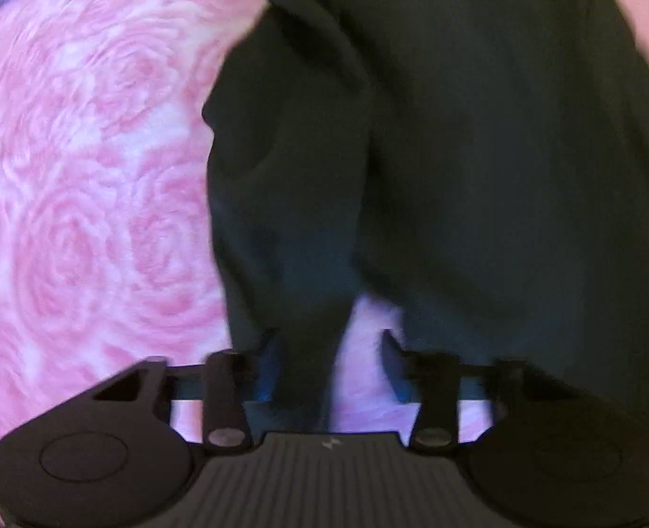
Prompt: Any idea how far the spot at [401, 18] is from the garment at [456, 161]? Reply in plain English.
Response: In the real scene, the spot at [401, 18] and the garment at [456, 161] are separated by 3.2in, point to point.

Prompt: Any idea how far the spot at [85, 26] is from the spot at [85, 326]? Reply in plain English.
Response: In the real scene, the spot at [85, 26] and the spot at [85, 326] are separated by 11.0in, point to point.

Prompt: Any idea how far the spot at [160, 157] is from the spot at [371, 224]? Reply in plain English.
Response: In the real scene, the spot at [160, 157] and the spot at [371, 224] are separated by 5.1in, point to point.

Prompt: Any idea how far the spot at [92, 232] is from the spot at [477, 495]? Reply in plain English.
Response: In the real scene, the spot at [92, 232] and the spot at [477, 495] are separated by 8.7in, point to point.

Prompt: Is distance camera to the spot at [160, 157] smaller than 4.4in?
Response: no

